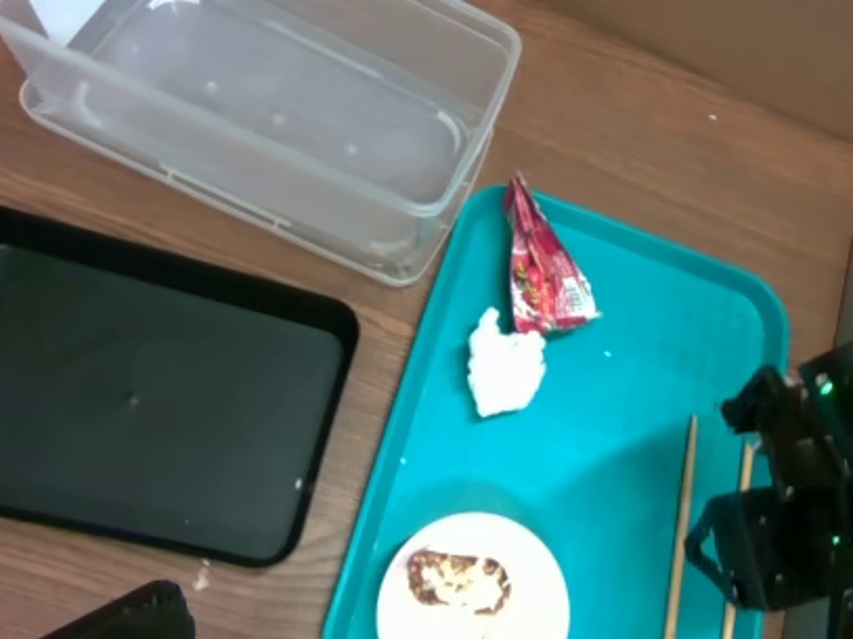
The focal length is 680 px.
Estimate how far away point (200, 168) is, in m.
0.487
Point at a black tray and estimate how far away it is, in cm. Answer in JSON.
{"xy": [101, 378], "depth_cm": 44.7}
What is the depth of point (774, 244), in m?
0.646
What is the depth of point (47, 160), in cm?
48.5
